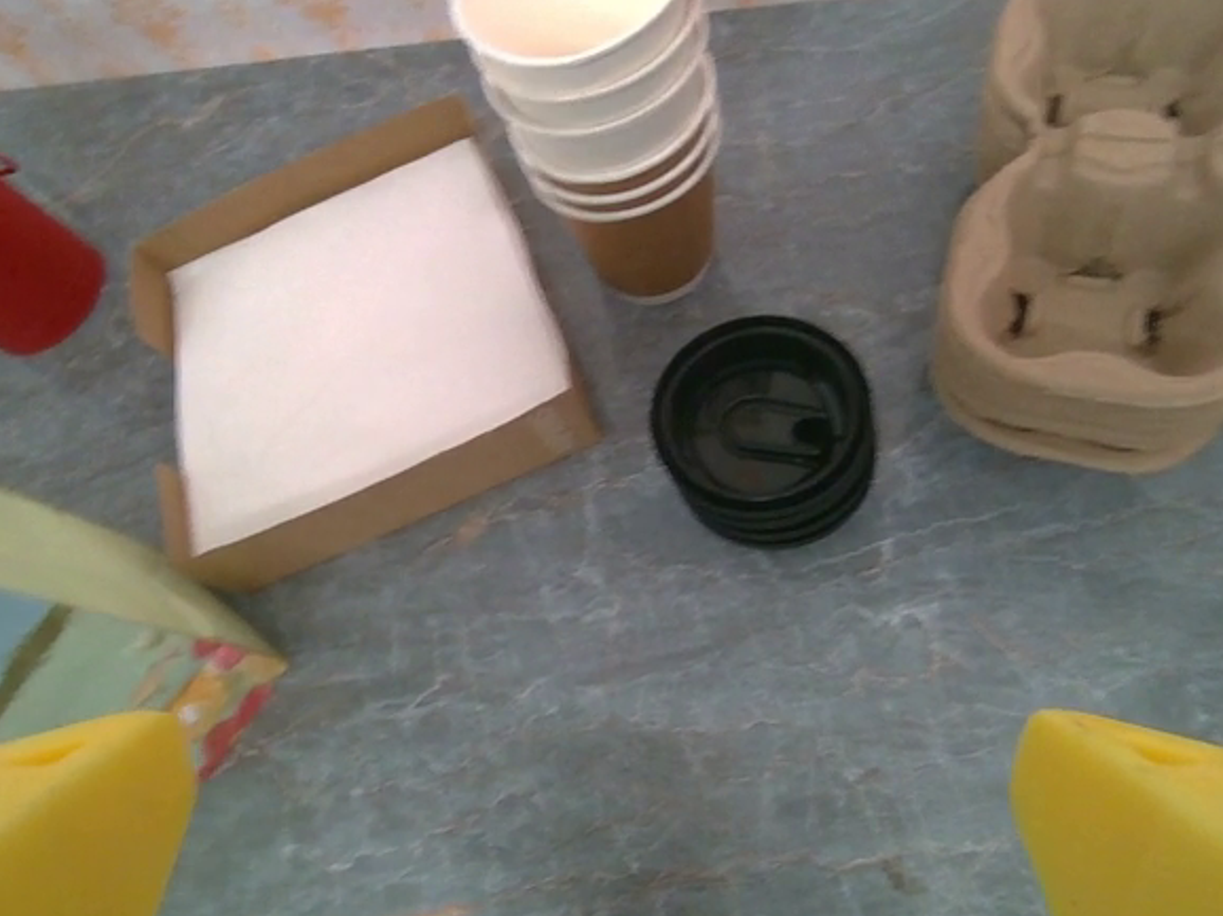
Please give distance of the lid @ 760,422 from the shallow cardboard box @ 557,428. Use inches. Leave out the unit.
3.7
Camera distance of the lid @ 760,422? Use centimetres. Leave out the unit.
35.3
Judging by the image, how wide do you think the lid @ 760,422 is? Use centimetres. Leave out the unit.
8.8
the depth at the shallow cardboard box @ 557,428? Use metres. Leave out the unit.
0.388
